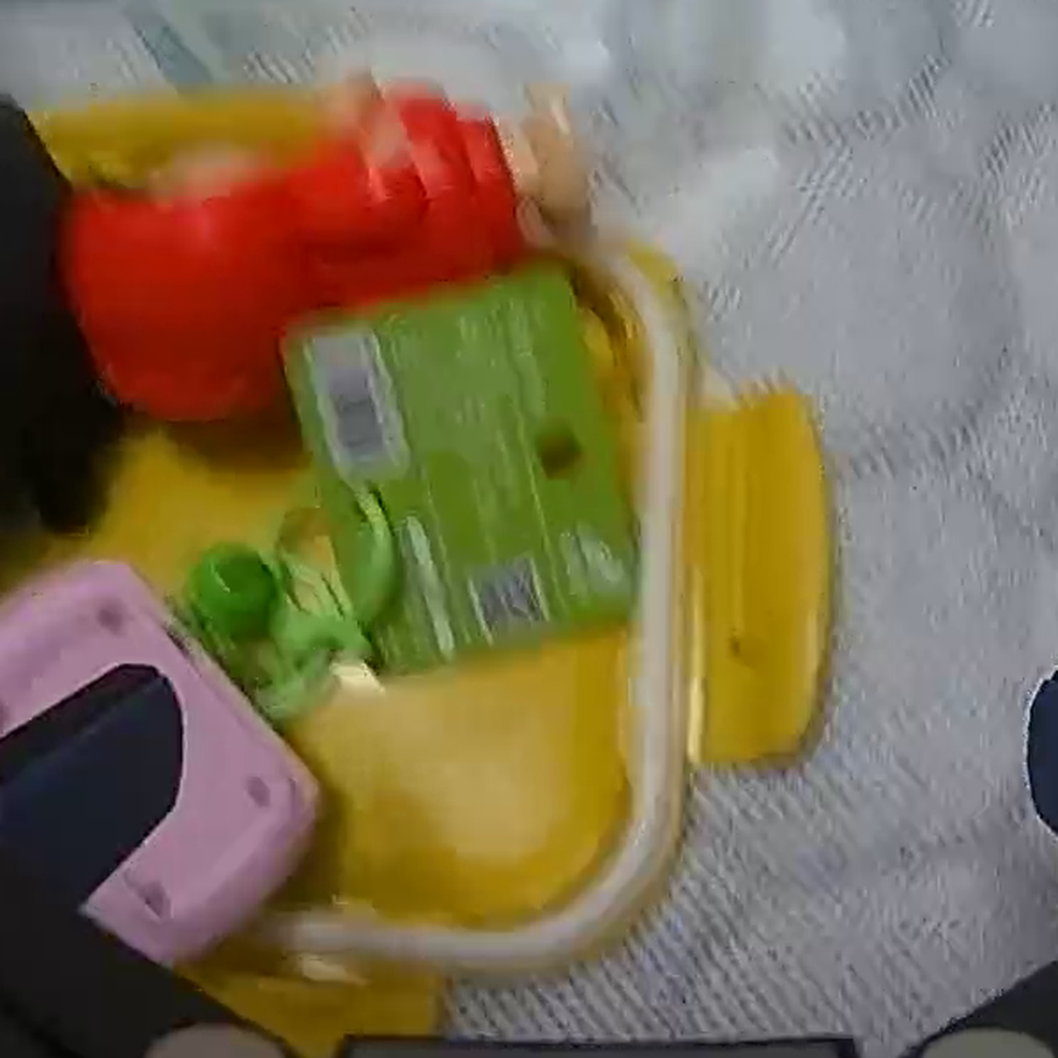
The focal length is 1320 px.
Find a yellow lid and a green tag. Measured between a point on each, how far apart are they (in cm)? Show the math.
Yellow lid: at (492, 804), depth ≈ 21.1 cm
Green tag: at (473, 473), depth ≈ 21.6 cm
Difference in the image plane ≈ 5.5 cm
Depth difference = 21.6 - 21.1 = 0.5 cm
Total distance = √(difference in the image plane² + depth difference²) = √(5.5² + 0.5²) = 5.5 cm
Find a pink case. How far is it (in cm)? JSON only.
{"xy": [227, 804], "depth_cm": 19.1}
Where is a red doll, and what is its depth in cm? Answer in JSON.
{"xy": [283, 255], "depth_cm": 20.7}
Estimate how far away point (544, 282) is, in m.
0.217
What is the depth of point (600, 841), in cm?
20.7
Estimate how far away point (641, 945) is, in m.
0.202
